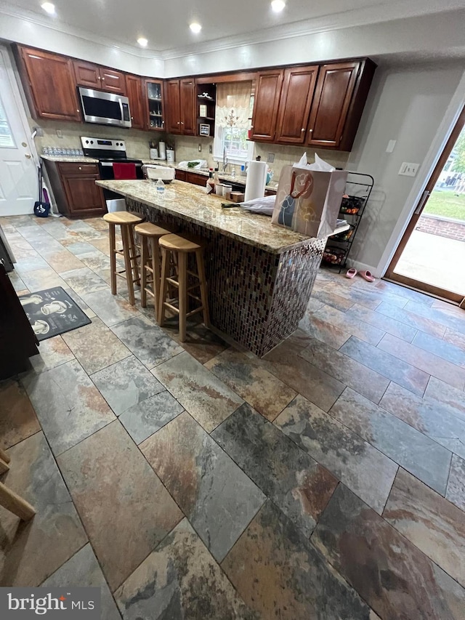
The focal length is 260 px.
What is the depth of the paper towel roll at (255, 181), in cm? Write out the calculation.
Opposite edges: (255, 160), (250, 200)
True size ≈ 29.6 cm
Size in pixels = √((255 - 250)² + (200 - 160)²) = 40 px
Distance from the camera = focal length · true size / size in pixels = 260 · 29.6 / 40 = 192.4 cm
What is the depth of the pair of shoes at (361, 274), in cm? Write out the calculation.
Opposite edges: (345, 273), (374, 278)
True size ≈ 39.4 cm
Size in pixels = √((374 - 345)² + (278 - 273)²) = 29 px
Distance from the camera = focal length · true size / size in pixels = 260 · 39.4 / 29 = 353.2 cm
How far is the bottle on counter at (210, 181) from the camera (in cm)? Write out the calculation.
Opposite edges: (210, 168), (210, 194)
True size ≈ 22.8 cm
Size in pixels = 194 - 168 = 26 px
Distance from the camera = focal length · true size / size in pixels = 260 · 22.8 / 26 = 228.0 cm
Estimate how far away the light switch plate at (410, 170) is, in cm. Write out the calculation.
Opposite edges: (399, 168), (418, 170)
True size ≈ 20.9 cm
Size in pixels = √((418 - 399)² + (170 - 168)²) = 19 px
Distance from the camera = focal length · true size / size in pixels = 260 · 20.9 / 19 = 286.0 cm
